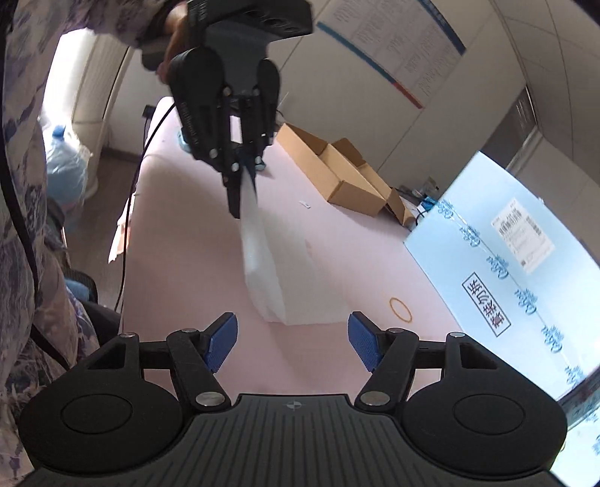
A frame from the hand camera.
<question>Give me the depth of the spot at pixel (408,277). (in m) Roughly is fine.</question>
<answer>0.48</answer>
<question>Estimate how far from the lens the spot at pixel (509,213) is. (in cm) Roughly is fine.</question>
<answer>42</answer>
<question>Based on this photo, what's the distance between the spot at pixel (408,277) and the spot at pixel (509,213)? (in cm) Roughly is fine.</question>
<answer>24</answer>
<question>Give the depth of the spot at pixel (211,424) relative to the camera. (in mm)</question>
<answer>45</answer>
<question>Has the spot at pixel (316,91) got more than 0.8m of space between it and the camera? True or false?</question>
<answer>True</answer>
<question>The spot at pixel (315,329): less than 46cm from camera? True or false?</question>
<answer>True</answer>
